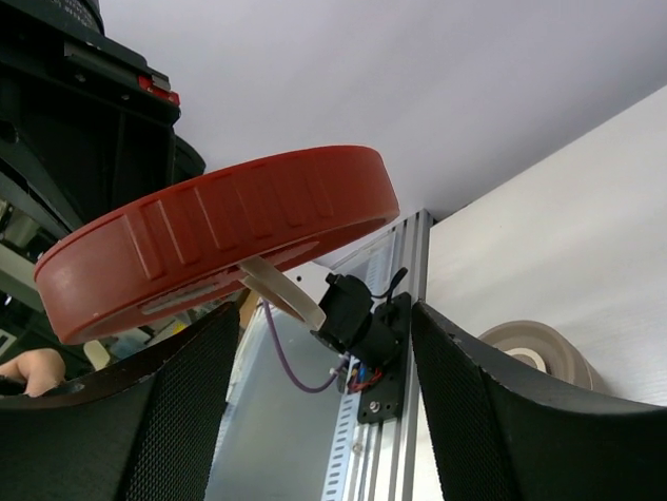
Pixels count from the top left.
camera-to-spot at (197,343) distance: 0.106 m.
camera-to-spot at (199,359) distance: 0.107 m.
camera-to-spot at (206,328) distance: 0.115 m.
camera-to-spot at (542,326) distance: 0.341 m.
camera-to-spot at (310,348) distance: 0.771 m.
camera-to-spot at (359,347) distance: 0.533 m.
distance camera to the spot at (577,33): 0.537 m.
